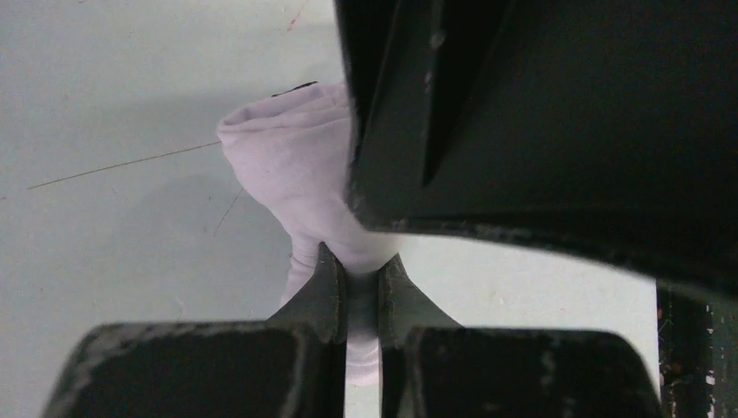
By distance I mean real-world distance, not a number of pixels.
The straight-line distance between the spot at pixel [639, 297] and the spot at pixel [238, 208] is 21.7 cm.
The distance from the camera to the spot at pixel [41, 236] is 13.9 cm.
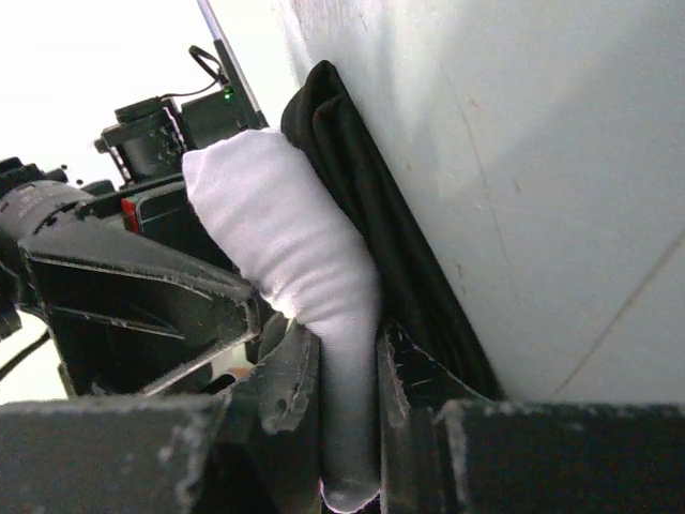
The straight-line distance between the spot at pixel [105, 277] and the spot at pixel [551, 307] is 13.7 cm.
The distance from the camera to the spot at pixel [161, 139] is 47.0 cm.
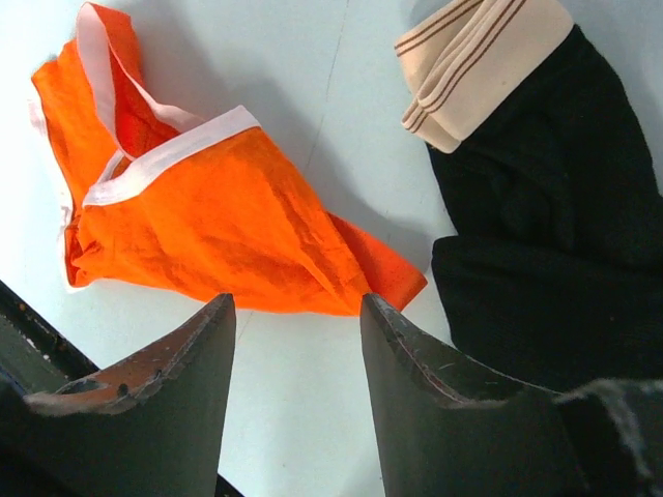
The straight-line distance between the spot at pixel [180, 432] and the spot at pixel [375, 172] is 21.4 cm.
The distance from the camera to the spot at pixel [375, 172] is 26.9 cm.
